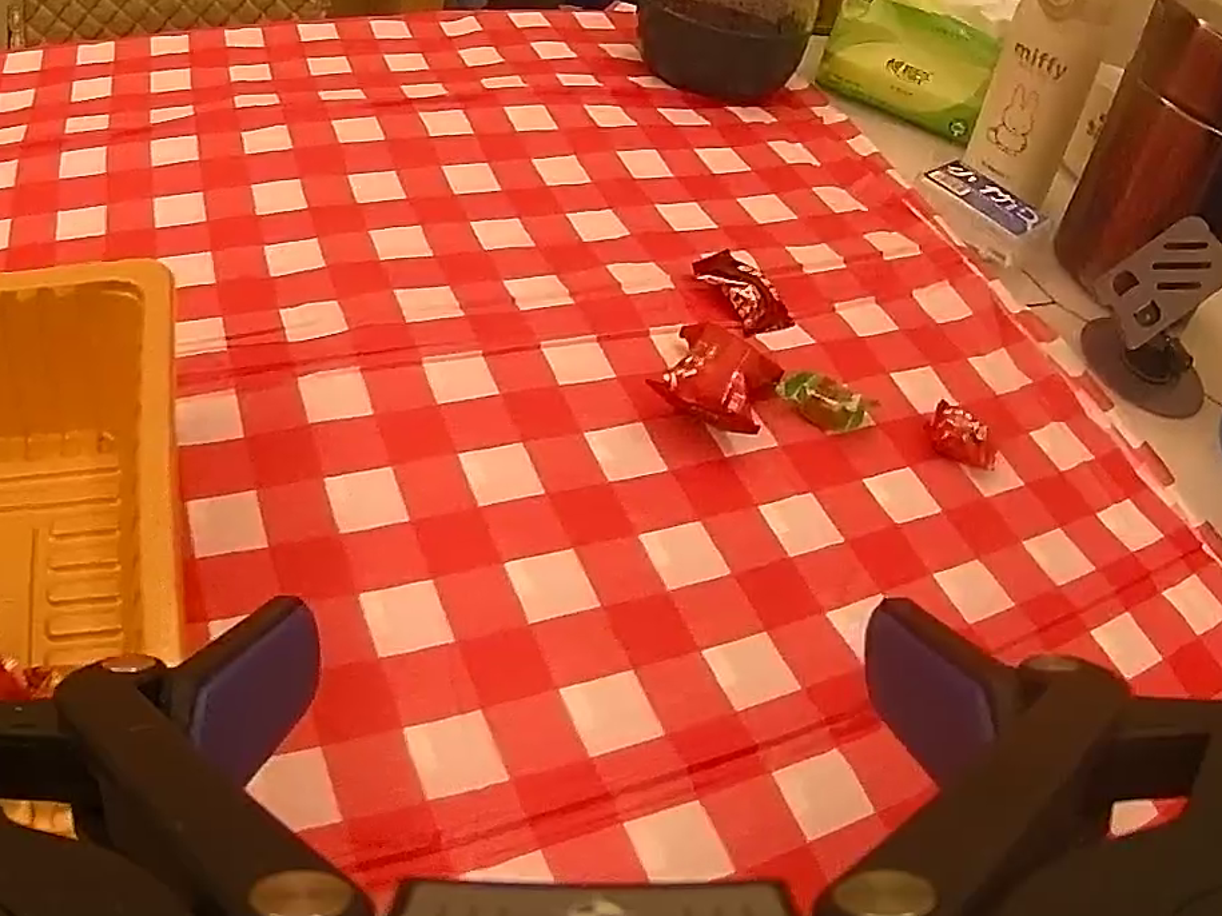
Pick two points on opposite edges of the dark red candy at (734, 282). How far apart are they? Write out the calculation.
Actual size ≈ 5.2 cm
Edge pixels: (710, 253), (774, 330)
Apparent size = √((774 − 710)² + (330 − 253)²) = 100 px
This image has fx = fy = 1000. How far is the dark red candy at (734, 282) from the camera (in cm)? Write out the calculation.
Distance from the camera = focal length × actual size / apparent size = 1000 × 5.2 / 100 = 52.0 cm
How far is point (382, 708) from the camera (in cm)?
31.0
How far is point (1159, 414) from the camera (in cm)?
50.4
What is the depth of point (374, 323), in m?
0.45
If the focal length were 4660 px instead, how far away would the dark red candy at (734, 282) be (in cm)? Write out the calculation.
Distance from the camera = focal length × actual size / apparent size = 4660 × 5.2 / 100 = 242.3 cm
